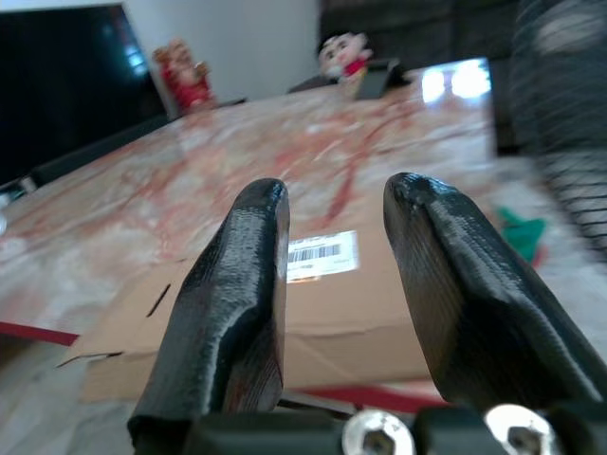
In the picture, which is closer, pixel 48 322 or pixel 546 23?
pixel 546 23

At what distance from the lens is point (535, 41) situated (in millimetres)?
246

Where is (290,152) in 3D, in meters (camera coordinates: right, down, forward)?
(-0.015, -0.105, 0.579)

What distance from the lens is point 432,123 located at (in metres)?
0.524

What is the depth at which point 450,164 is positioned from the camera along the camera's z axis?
397 mm

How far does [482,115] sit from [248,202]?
514 millimetres

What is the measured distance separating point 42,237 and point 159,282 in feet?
1.026

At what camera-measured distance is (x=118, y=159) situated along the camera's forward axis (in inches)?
34.67

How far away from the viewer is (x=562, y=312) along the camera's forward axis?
0.198ft

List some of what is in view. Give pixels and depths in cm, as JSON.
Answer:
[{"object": "cardboard box", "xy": [322, 303], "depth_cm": 24.6}]

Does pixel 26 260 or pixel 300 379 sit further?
pixel 26 260

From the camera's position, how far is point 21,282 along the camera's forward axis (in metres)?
0.411

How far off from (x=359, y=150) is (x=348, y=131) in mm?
100

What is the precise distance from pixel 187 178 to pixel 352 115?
12.02 inches

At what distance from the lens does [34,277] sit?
1.352ft

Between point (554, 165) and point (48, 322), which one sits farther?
point (48, 322)

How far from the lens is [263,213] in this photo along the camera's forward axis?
0.247 feet

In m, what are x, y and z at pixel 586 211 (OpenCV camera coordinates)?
(0.194, -0.007, 0.258)
